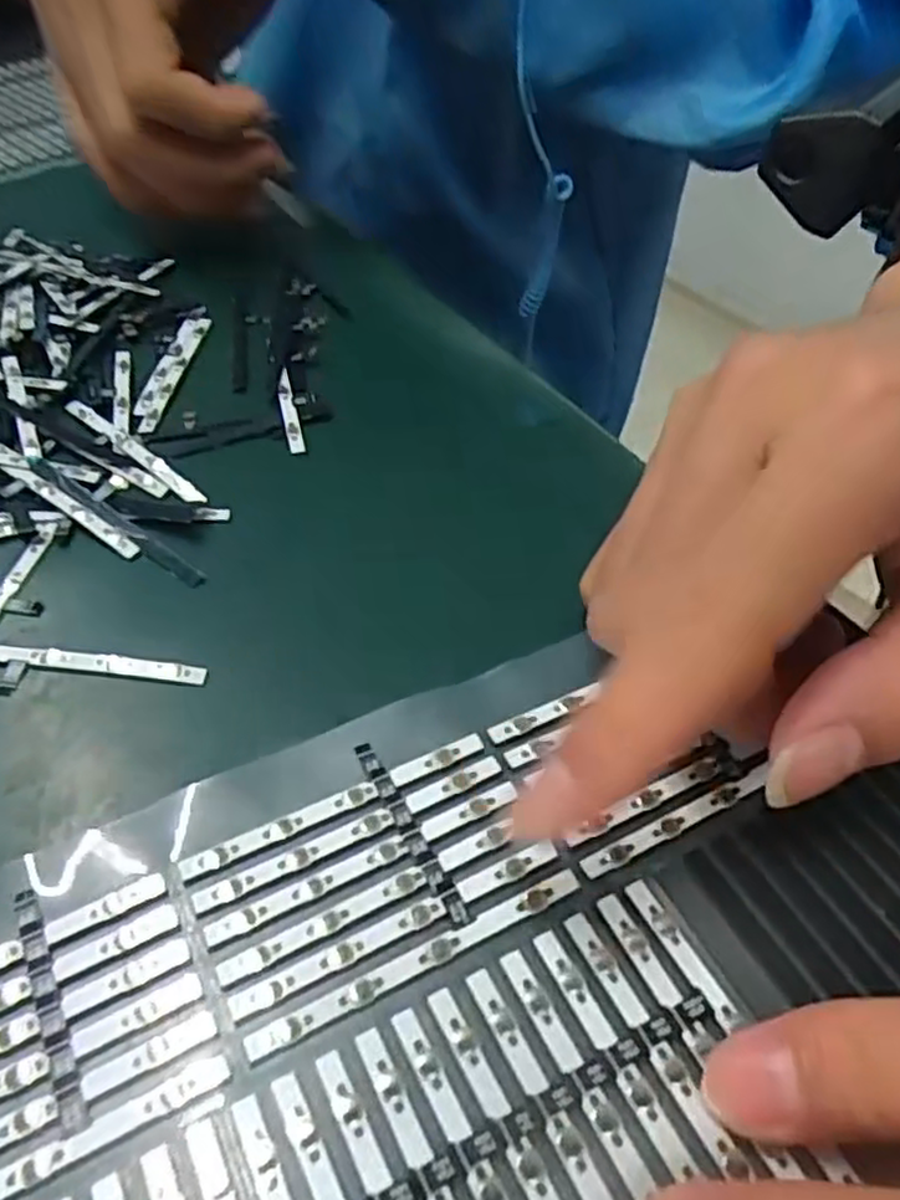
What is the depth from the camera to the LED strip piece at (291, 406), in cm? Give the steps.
Opposite edges: (282, 369), (301, 455)
Actual size across the line of sight: about 2.5 cm
Size in the image = sqrt((301 - 282)^2 + (455 - 369)^2) = 88 px
Focal length: about 850 px
Depth = focal length * actual size / size in the image = 850 * 2.5 / 88 = 24.1 cm
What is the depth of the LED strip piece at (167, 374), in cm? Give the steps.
Opposite edges: (200, 313), (136, 434)
Actual size across the line of sight: about 4.1 cm
Size in the image = sqrt((200 - 136)^2 + (434 - 313)^2) = 137 px
Depth = focal length * actual size / size in the image = 850 * 4.1 / 137 = 25.4 cm
